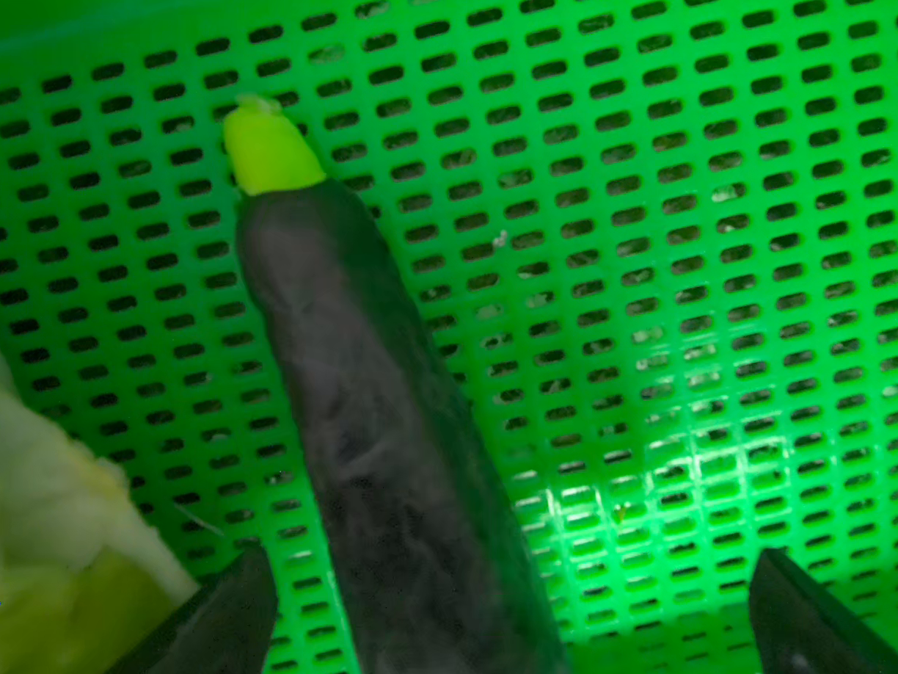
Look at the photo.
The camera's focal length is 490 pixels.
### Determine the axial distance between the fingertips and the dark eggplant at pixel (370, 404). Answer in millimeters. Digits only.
10

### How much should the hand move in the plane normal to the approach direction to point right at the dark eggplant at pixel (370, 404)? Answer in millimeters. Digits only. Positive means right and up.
[-24, 31]

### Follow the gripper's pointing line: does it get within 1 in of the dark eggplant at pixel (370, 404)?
No

